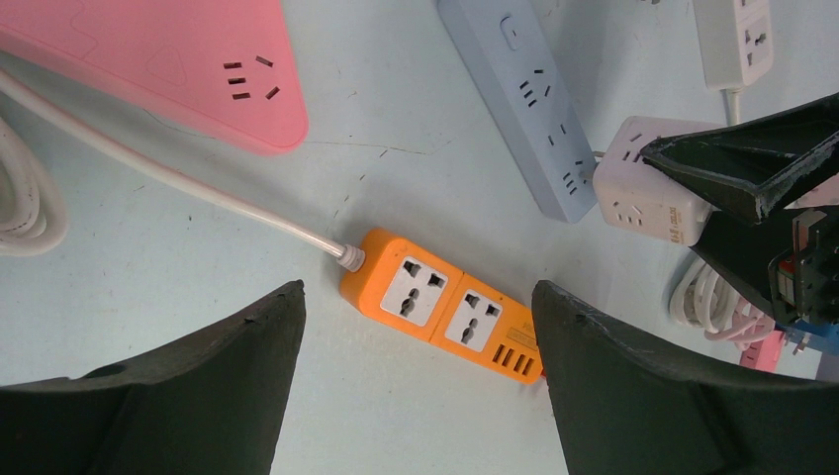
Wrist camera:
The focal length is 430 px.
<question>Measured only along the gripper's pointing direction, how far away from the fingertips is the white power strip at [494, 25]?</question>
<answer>6.8 in</answer>
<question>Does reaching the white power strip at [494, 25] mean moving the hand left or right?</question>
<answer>Right</answer>
